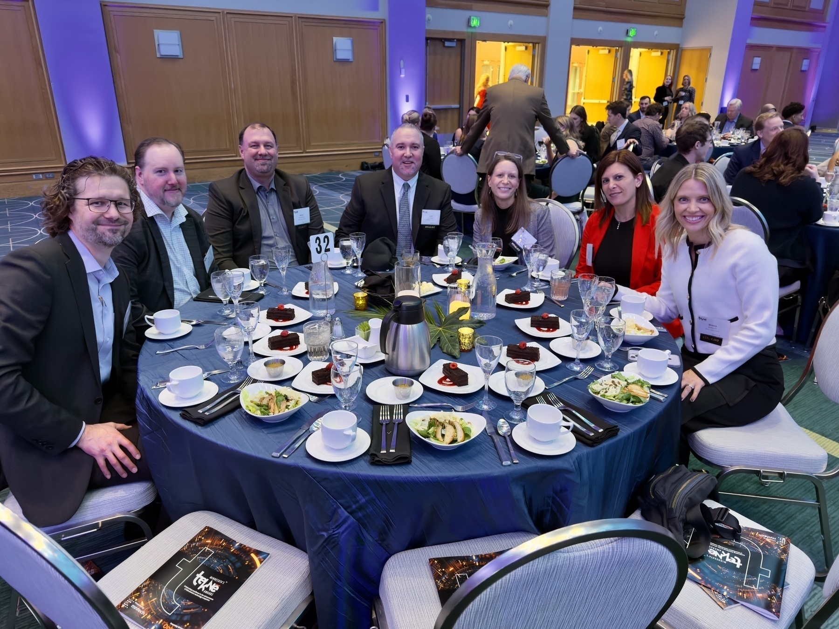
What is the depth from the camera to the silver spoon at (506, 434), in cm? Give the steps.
Opposite edges: (499, 418), (517, 463)
Actual size across the line of sight ~ 12.9 cm
Size in the image = sqrt((517 - 499)**2 + (463 - 418)**2) = 48 px
Focal length ~ 550 px
Distance from the camera = focal length * actual size / size in the image = 550 * 12.9 / 48 = 147.8 cm
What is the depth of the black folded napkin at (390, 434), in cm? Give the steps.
Opposite edges: (391, 404), (391, 464)
Actual size across the line of sight ~ 15.1 cm
Size in the image = 464 - 404 = 60 px
Distance from the camera = focal length * actual size / size in the image = 550 * 15.1 / 60 = 138.4 cm
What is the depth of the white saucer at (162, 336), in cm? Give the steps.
Opposite edges: (144, 334), (192, 328)
Actual size across the line of sight ~ 18.1 cm
Size in the image = sqrt((192 - 144)**2 + (334 - 328)**2) = 48 px
Distance from the camera = focal length * actual size / size in the image = 550 * 18.1 / 48 = 207.4 cm
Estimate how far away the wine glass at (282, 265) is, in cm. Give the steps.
Opposite edges: (282, 244), (282, 295)
Actual size across the line of sight ~ 24.2 cm
Size in the image = 295 - 244 = 51 px
Distance from the camera = focal length * actual size / size in the image = 550 * 24.2 / 51 = 261.0 cm
